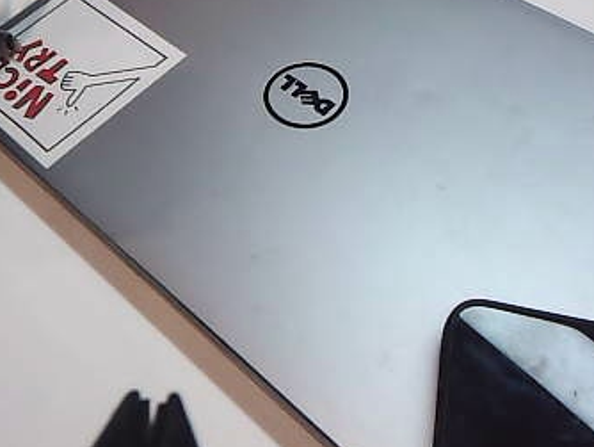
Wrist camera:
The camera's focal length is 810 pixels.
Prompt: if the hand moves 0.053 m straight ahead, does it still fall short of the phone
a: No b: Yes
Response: b: Yes

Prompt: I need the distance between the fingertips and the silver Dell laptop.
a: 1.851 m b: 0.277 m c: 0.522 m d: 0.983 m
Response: b: 0.277 m

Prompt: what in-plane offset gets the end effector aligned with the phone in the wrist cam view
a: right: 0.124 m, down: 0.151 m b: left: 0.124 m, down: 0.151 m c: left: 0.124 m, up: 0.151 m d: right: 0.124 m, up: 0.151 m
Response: a: right: 0.124 m, down: 0.151 m

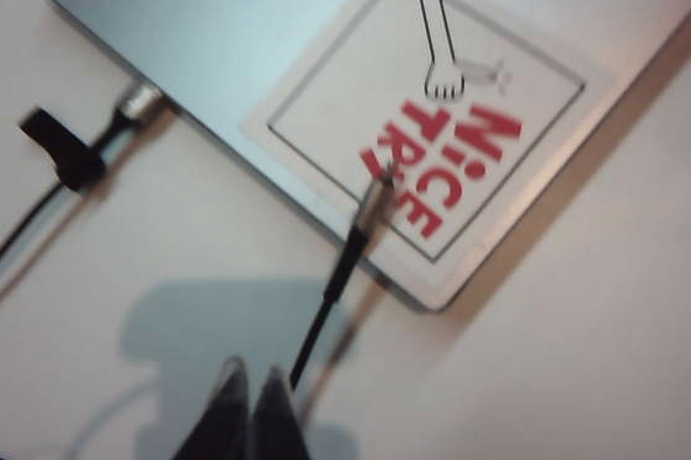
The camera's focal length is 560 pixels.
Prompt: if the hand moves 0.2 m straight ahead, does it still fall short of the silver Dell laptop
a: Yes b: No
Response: b: No

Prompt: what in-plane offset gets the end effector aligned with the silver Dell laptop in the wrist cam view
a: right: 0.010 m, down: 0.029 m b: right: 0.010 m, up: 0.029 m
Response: b: right: 0.010 m, up: 0.029 m

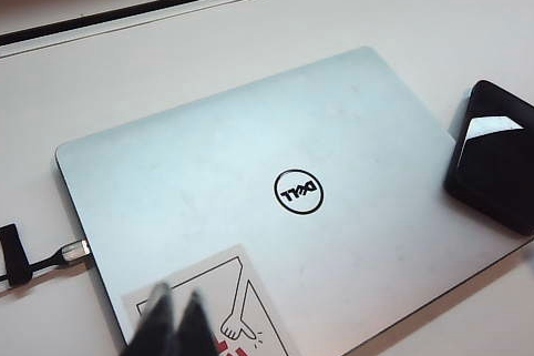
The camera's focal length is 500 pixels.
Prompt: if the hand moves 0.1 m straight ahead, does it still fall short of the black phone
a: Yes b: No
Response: a: Yes

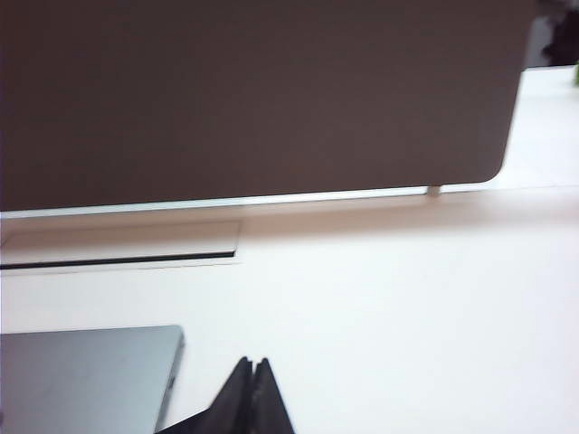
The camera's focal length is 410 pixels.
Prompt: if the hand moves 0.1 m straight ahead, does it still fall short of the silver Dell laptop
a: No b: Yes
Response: b: Yes

